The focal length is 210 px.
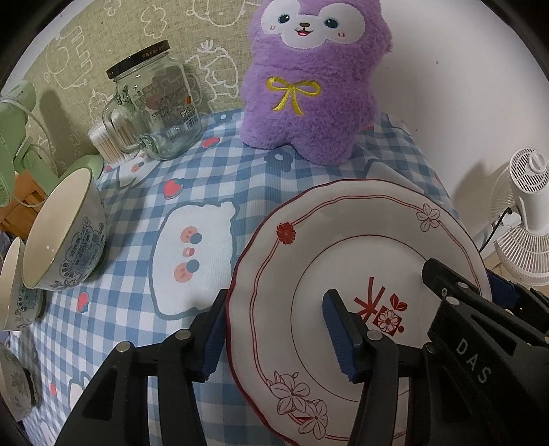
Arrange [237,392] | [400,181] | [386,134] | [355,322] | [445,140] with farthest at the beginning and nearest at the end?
1. [445,140]
2. [386,134]
3. [400,181]
4. [237,392]
5. [355,322]

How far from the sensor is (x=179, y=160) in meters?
0.21

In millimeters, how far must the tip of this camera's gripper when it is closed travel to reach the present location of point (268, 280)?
22

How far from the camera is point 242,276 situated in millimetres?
107

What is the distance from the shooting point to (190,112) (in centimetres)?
19.5

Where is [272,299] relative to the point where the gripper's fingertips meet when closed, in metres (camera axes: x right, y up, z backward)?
(-0.002, 0.002, 0.019)

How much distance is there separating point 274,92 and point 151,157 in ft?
0.58

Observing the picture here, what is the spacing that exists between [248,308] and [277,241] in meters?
0.04

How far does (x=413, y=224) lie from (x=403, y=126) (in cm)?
19.2

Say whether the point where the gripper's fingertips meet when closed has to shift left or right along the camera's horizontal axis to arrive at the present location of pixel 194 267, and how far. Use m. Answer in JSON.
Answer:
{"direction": "left", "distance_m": 0.061}

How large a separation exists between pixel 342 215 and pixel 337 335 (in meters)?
0.08

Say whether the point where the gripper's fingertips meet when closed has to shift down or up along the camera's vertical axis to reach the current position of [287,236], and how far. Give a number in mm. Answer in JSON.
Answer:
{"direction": "up", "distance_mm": 36}

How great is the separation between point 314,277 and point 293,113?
5.13 inches

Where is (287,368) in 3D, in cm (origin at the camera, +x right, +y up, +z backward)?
(0.5, -6.7, -9.4)

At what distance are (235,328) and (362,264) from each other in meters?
0.09

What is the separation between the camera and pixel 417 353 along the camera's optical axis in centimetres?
6.0

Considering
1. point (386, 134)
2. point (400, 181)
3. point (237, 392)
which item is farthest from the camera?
point (386, 134)

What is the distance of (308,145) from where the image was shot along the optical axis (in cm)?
17.5

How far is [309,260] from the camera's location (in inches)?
5.19

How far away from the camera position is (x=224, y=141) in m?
0.22

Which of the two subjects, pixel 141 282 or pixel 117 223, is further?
pixel 117 223

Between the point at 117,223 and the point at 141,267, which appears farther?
the point at 117,223

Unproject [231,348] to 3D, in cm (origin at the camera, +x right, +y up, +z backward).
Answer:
(-2.1, -5.1, -8.8)

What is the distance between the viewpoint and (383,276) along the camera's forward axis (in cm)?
12.9

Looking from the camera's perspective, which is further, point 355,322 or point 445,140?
point 445,140

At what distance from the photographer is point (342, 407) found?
0.275 ft

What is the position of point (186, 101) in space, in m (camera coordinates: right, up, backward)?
(-0.101, 0.153, -0.181)
